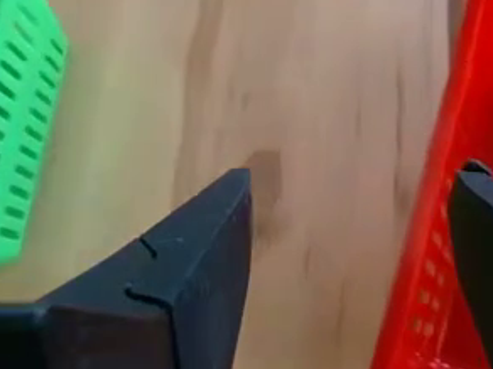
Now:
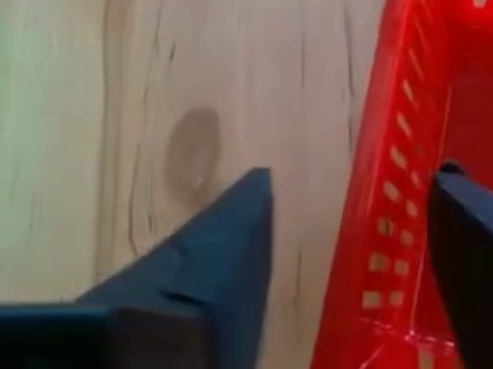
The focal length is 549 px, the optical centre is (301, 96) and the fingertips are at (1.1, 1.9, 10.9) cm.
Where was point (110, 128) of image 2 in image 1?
[185, 161]
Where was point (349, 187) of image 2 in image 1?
[406, 233]
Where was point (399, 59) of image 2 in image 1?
[450, 131]
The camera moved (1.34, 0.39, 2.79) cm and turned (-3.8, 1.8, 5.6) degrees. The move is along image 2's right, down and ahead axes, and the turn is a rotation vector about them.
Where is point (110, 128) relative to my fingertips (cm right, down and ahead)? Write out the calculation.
Same point in image 1: (185, 161)
Lens distortion: small
With the camera's turn undone = (185, 161) rotated by (3.8, -1.8, -5.6) degrees = (173, 137)
Shift in x = 173 - 110 = 63 px
Pixels from centre = 173 - 301 = -128 px
Depth = (focal length · move right - pixels from centre · move ahead) / shift = (549 · 1.34 - (-128) · 2.79) / 63 = (735.66 - (-357.12)) / 63 = 1092.78 / 63 = 17.3 cm
Right of the camera = (x - centre x) · depth / focal length = (110 - 301) · 17.3 / 549 = -6.0 cm
Down from the camera = (y - centre y) · depth / focal length = (128 - 96) · 17.3 / 549 = 1.0 cm
From the fingertips = (right, down, depth) - fingertips = (-6.0, 1.0, 17.3) - (1.1, 1.9, 10.9) = (-7.1, -0.9, 6.4) cm
Between the fingers? no
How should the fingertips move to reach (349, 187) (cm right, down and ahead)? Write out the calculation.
Same point in image 1: (406, 233)
Lens distortion: small
With the camera's turn undone = (406, 233) rotated by (3.8, -1.8, -5.6) degrees = (398, 184)
Shift in x = 398 - 349 = 49 px
Pixels from centre = 398 - 301 = 97 px
Depth = (focal length · move right - pixels from centre · move ahead) / shift = (549 · 1.34 - 97 · 2.79) / 49 = (735.66 - 270.63) / 49 = 465.03 / 49 = 9.5 cm
Right of the camera = (x - centre x) · depth / focal length = (349 - 301) · 9.5 / 549 = 0.8 cm
Down from the camera = (y - centre y) · depth / focal length = (187 - 96) · 9.5 / 549 = 1.6 cm
From the fingertips = (right, down, depth) - fingertips = (0.8, 1.6, 9.5) - (1.1, 1.9, 10.9) = (-0.3, -0.3, -1.4) cm
Between the fingers? yes
